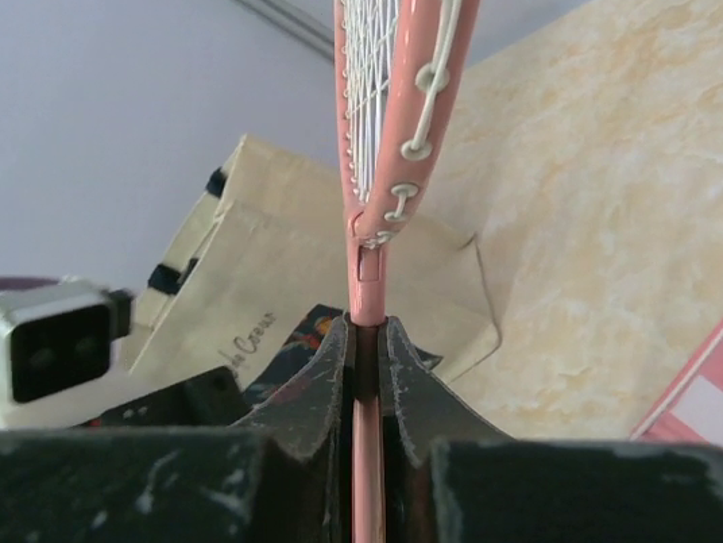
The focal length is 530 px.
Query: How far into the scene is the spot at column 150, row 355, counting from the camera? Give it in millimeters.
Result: 462 millimeters.
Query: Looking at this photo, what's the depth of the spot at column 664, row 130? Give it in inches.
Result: The depth is 15 inches.
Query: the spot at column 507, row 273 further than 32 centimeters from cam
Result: yes
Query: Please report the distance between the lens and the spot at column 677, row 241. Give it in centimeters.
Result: Estimated at 34 centimeters.
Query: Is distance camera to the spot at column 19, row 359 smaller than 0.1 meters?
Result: no
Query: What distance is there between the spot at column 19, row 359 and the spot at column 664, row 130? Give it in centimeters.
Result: About 43 centimeters apart.
